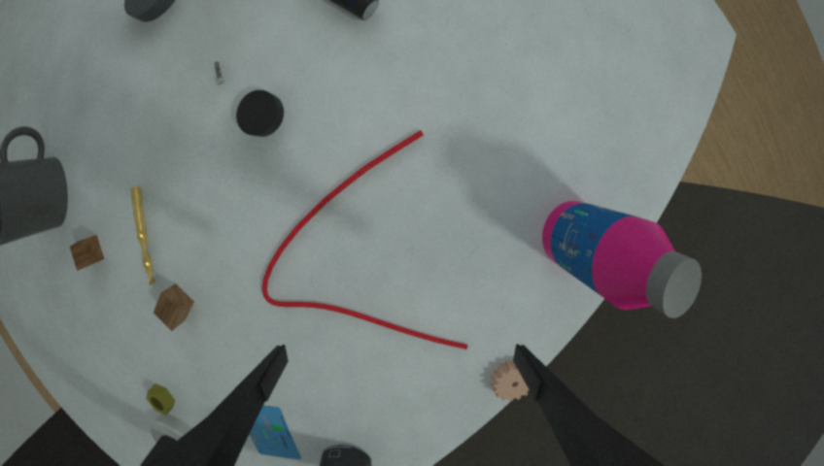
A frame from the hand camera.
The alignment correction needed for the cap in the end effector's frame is 9.5 cm left and 12.3 cm up.
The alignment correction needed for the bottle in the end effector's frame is 11.1 cm right and 4.3 cm up.
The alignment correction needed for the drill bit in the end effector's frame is 22.9 cm left and 4.3 cm up.
